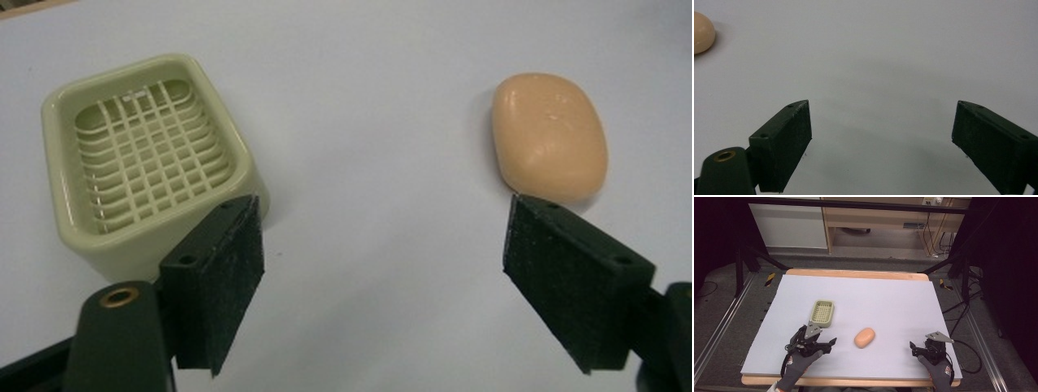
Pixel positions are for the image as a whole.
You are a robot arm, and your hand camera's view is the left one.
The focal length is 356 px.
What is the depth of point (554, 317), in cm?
7.9
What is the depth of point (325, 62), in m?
0.26
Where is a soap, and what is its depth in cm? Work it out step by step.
Pixel: (550, 136)
Edge pixels: (494, 137), (605, 137)
Size in the image = 605 - 494 = 111 px
Physical size ≈ 5.6 cm
Distance from the camera = focal length * physical size / size in the image = 356 * 5.6 / 111 = 18.0 cm
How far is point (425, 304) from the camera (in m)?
0.16
